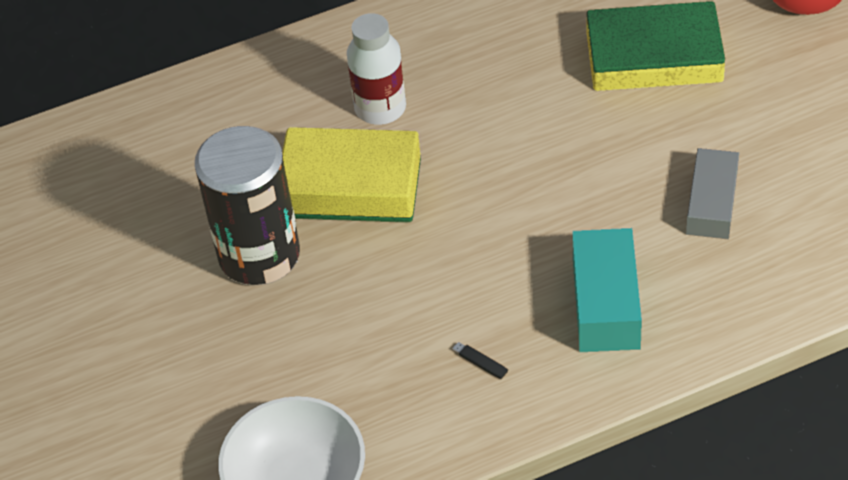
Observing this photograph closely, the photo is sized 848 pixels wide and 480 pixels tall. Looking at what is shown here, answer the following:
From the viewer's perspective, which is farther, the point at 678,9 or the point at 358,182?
the point at 678,9

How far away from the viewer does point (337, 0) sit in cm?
285.8

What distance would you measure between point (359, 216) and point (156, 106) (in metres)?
0.224

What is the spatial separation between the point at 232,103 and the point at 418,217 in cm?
20.9

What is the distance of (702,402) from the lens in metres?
1.396

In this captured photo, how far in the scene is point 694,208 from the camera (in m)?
1.456

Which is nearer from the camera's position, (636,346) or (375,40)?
(636,346)

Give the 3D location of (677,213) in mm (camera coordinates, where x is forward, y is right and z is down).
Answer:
(1485, 202, -21)

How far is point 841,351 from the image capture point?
2.394 metres

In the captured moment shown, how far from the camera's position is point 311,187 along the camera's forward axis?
1.482 m

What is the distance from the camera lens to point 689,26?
1573mm

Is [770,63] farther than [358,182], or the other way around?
[770,63]

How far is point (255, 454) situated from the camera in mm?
1361

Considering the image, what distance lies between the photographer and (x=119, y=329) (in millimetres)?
1450

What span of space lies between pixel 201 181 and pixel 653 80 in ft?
1.344

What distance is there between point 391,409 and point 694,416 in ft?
3.387

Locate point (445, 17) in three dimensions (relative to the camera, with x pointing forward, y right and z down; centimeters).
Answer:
(164.0, 1.9, -19.6)

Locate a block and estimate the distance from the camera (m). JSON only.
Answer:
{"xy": [606, 290], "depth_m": 1.395}
